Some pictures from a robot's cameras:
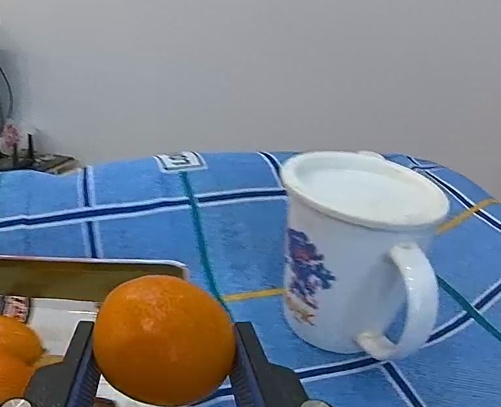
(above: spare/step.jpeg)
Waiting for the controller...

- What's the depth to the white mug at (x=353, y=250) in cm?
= 19.5
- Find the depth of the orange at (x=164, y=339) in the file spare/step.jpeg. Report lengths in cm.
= 9.1
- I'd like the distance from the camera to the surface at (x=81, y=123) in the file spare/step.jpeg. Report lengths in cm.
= 142.5
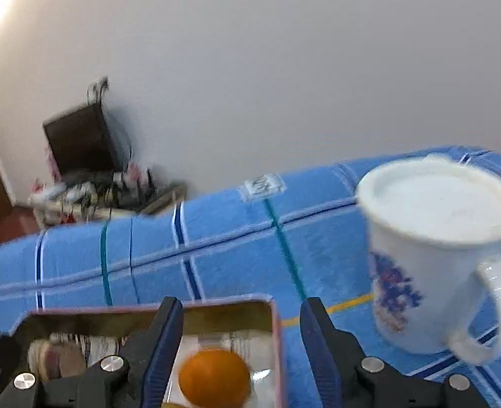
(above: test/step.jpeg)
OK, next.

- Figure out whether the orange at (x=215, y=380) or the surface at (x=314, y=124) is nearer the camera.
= orange at (x=215, y=380)
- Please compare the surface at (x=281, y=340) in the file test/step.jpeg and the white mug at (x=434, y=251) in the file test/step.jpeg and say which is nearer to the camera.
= white mug at (x=434, y=251) in the file test/step.jpeg
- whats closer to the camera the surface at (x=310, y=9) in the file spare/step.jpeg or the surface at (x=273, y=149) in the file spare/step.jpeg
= surface at (x=310, y=9) in the file spare/step.jpeg
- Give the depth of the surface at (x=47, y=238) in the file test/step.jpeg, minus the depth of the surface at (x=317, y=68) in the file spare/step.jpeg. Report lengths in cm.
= -82.6
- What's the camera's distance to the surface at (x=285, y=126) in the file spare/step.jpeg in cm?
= 118.8
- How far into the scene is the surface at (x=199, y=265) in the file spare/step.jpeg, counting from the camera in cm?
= 28.5
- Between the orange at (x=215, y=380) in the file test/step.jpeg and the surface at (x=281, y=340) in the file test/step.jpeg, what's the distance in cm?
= 4.1
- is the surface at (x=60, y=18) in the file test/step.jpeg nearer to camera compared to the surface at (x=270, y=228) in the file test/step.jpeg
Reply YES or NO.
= NO
